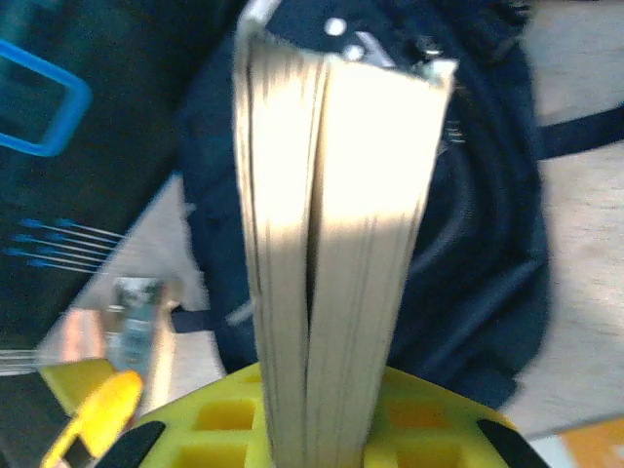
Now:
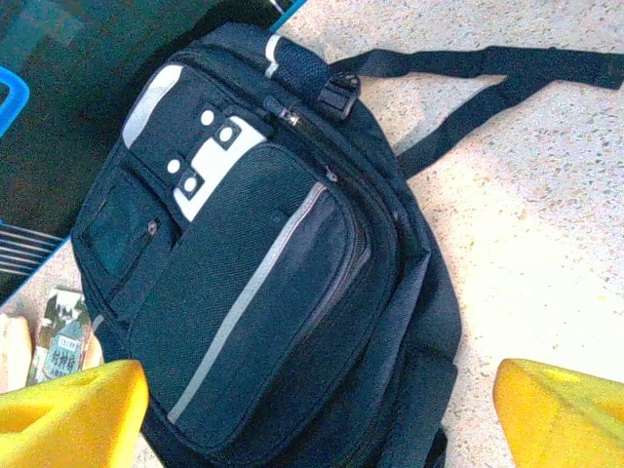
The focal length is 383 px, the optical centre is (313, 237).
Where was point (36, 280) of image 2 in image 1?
[101, 277]
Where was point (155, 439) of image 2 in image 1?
hidden
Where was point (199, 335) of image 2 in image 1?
hidden
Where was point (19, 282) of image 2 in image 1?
[85, 279]
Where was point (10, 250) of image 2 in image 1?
[78, 249]
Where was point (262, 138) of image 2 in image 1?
hidden
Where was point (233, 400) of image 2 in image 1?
hidden
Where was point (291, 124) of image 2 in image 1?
hidden
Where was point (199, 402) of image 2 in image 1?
hidden
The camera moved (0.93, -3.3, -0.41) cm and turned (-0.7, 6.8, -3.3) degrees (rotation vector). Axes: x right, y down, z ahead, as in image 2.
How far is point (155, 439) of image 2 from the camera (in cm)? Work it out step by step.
In image 1: hidden, so can't triangulate
Estimated depth ≈ 33.4 cm
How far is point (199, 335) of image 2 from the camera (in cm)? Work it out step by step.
In image 1: hidden, so can't triangulate
Estimated depth ≈ 30.7 cm
